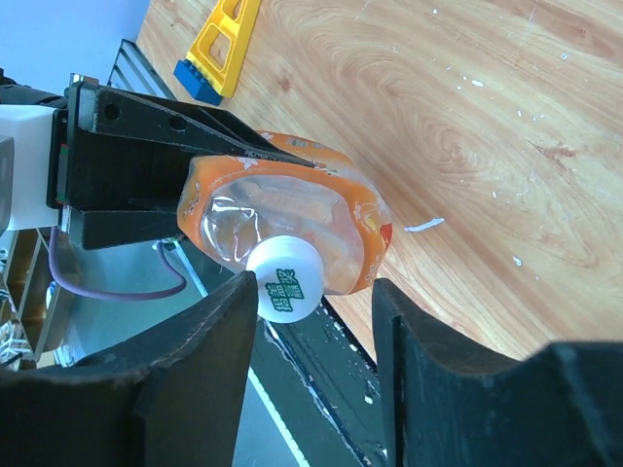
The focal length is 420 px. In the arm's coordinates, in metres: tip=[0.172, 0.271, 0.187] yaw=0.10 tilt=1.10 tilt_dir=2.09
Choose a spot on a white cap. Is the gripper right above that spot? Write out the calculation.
White cap: at (283, 260)
Where the gripper would land: (313, 281)
Offset right in the image ≈ -0.007 m
Offset up in the image ≈ 0.008 m
Image right, in the arm's axes = (cos(yaw), sin(yaw)) = (cos(0.10), sin(0.10)) = (0.995, 0.100)
Image up, in the arm's axes = (-sin(yaw), cos(yaw)) = (-0.100, 0.995)
Move = offset right × image right + offset up × image up = -0.007 × (0.995, 0.100) + 0.008 × (-0.100, 0.995) = (-0.008, 0.007) m
New position = tip + move = (0.172, 0.271) + (-0.008, 0.007) = (0.164, 0.278) m
Length of the move = √((-0.008)² + 0.007²) = 0.011 m
Lined up (within 0.02 m)? 0.011 < 0.02, so yes
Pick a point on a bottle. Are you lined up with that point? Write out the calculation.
Bottle: at (289, 221)
Where the gripper would land: (313, 281)
Offset right in the image ≈ -0.029 m
Offset up in the image ≈ 0.025 m
Image right, in the arm's axes = (cos(yaw), sin(yaw)) = (cos(0.10), sin(0.10)) = (0.995, 0.100)
Image up, in the arm's axes = (-sin(yaw), cos(yaw)) = (-0.100, 0.995)
Move = offset right × image right + offset up × image up = -0.029 × (0.995, 0.100) + 0.025 × (-0.100, 0.995) = (-0.031, 0.022) m
New position = tip + move = (0.172, 0.271) + (-0.031, 0.022) = (0.141, 0.293) m
Length of the move = √((-0.031)² + 0.022²) = 0.038 m
Lined up (within 0.02 m)? 0.038 ≥ 0.02, so no
